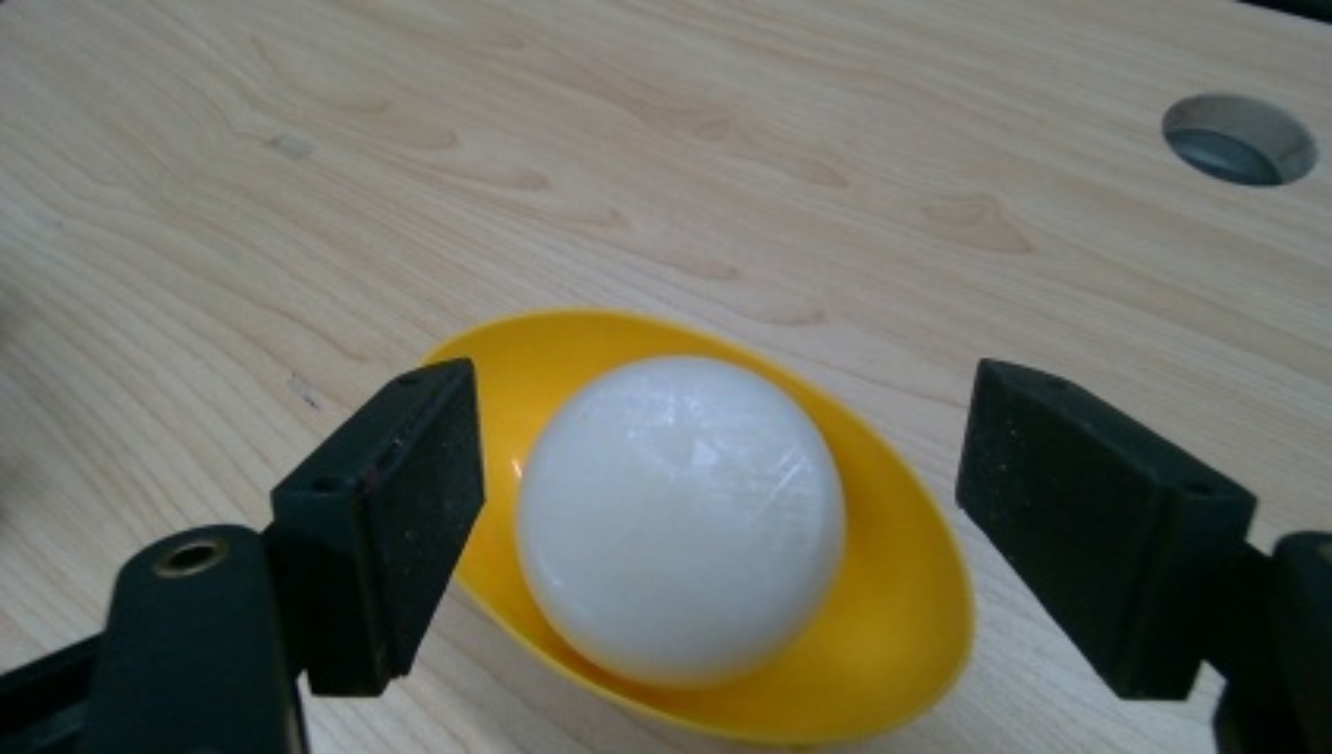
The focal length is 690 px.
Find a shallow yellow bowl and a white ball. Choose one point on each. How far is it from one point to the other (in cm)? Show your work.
Shallow yellow bowl: at (868, 667), depth ≈ 13.0 cm
White ball: at (683, 516), depth ≈ 12.5 cm
Gap in the image plane ≈ 4.6 cm
Depth gap = 13.0 - 12.5 = 0.5 cm
Straight-line distance = √(gap in the image plane² + depth gap²) = √(4.6² + 0.5²) = 4.6 cm
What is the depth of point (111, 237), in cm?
26.6
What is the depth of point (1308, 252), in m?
0.223
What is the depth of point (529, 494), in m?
0.133
